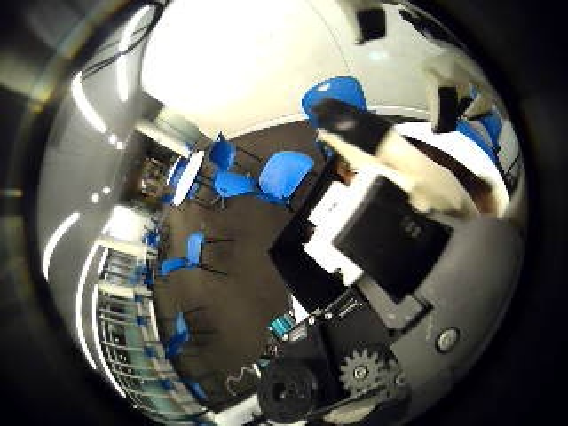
Depth of the point at x=265, y=311 from the viewer (feet)? Tell me briefly. The z-distance from the camera to the point at x=265, y=311 is 4.2 feet.
From where the camera is, is the point at x=217, y=148 the more distant one compared to the point at x=254, y=130? True or false? False.
Could you check if the point at x=249, y=102 is closer to the camera than 10 feet? True or false? True.
Depth reading at the point at x=199, y=291 (feet)? Tell me briefly. Relative to the camera, the point at x=199, y=291 sits at a depth of 6.6 feet.
Estimate the camera's range to the point at x=229, y=224. Report lengths in feet. Tell me briefly. From where the picture was taken, the point at x=229, y=224 is about 6.8 feet away.
Camera distance of the point at x=215, y=149 (feet)? Tell me briefly. Seen from the camera, the point at x=215, y=149 lies at a depth of 4.7 feet.
